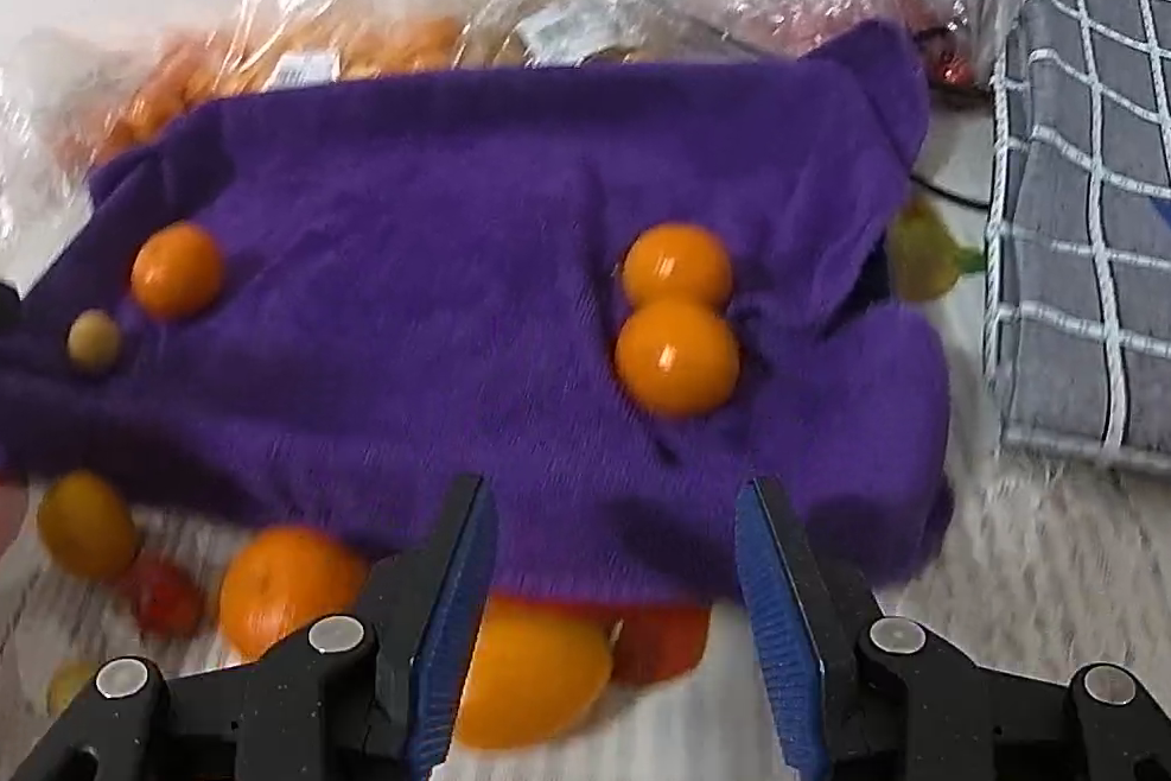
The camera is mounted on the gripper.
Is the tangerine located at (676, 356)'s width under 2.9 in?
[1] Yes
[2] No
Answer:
1
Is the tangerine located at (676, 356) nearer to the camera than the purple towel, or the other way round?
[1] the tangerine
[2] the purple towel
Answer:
1
